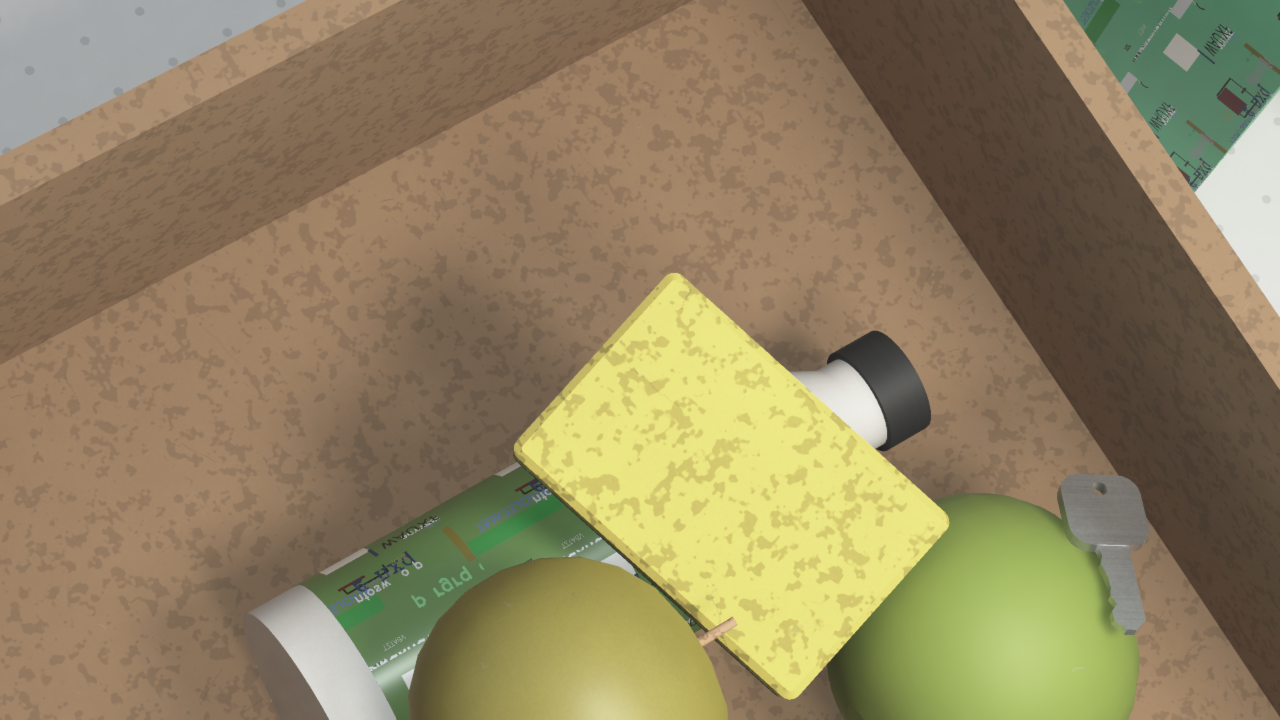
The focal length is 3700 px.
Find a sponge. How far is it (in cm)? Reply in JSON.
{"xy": [730, 486], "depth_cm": 91.1}
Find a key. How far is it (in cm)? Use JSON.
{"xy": [1108, 537], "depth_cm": 94.3}
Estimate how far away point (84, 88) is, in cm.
102.3
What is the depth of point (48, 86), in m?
1.022
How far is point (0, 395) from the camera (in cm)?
98.9
